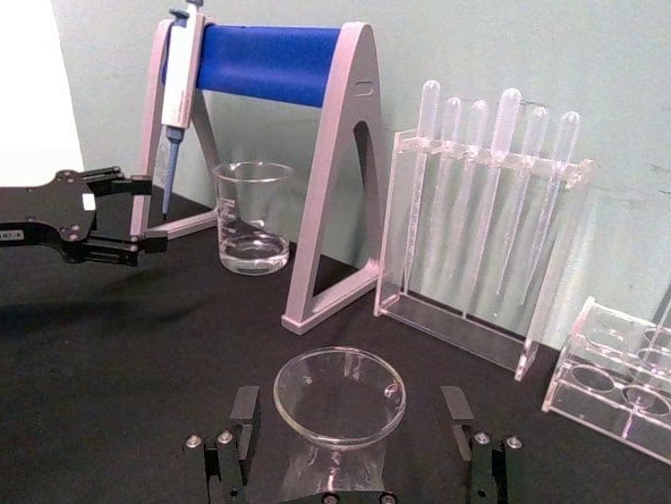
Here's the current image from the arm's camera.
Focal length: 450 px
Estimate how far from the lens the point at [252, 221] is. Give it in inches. 20.1 inches
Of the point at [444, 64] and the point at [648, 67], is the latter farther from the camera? nope
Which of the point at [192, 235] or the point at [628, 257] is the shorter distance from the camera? the point at [628, 257]
